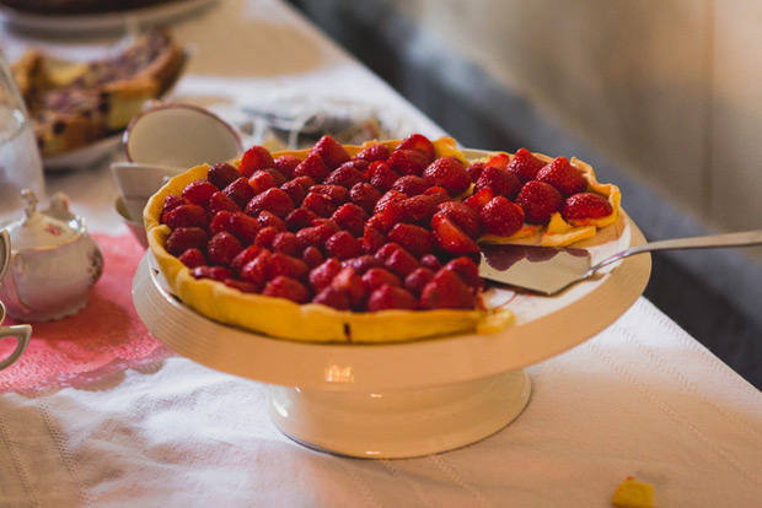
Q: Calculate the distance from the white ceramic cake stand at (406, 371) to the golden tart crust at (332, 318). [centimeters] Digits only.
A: 5.0
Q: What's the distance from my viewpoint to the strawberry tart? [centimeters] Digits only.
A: 77.4
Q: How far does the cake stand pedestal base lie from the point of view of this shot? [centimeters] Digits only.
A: 75.7
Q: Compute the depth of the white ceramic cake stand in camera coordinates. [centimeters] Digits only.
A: 67.8
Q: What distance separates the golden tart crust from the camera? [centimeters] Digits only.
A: 68.3
